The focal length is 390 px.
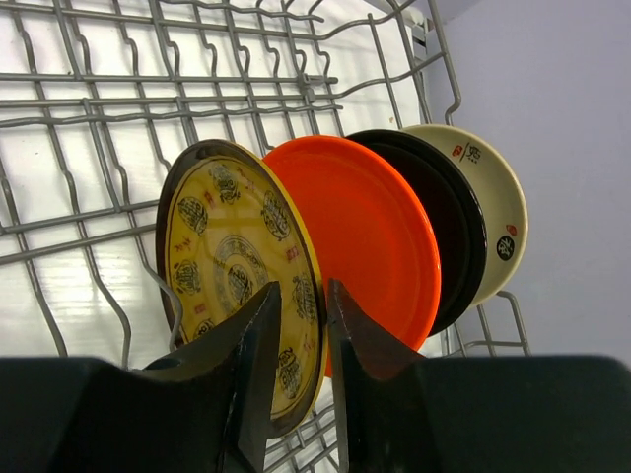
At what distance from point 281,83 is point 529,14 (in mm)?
299

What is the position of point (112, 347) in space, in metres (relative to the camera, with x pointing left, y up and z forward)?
(0.120, -0.064, 0.227)

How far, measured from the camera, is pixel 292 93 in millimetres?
337

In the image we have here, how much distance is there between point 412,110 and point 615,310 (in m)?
0.281

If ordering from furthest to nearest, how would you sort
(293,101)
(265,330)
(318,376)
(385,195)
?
(293,101), (385,195), (318,376), (265,330)

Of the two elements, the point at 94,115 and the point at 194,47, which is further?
the point at 194,47

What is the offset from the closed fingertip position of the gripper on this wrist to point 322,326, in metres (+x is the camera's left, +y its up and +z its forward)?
(-0.007, -0.014, 0.000)

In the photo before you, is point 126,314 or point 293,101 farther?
point 293,101

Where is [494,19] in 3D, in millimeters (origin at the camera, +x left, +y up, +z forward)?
(-208, 258, 452)

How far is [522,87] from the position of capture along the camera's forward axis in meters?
0.423

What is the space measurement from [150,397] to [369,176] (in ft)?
0.584

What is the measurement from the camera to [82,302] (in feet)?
0.726

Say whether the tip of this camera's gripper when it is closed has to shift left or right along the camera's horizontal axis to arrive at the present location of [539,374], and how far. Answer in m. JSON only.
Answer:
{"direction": "right", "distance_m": 0.024}

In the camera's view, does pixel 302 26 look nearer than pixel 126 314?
No

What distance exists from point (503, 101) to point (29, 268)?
1.531 feet

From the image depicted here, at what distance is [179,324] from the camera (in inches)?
9.31

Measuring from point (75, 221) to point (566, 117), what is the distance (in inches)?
17.23

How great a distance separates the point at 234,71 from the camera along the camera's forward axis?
305 mm

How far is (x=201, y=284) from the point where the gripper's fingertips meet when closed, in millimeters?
97

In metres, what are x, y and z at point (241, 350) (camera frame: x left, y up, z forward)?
(0.017, -0.024, 0.085)

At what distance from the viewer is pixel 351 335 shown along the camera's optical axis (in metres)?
0.091

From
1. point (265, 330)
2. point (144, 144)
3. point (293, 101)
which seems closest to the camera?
point (265, 330)

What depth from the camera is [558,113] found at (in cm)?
39.3

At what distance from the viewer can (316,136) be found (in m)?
0.218

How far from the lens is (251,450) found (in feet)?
0.302

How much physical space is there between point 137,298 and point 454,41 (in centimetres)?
48.0

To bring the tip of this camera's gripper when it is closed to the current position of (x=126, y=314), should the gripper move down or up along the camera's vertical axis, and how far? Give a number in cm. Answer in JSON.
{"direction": "down", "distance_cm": 2.7}
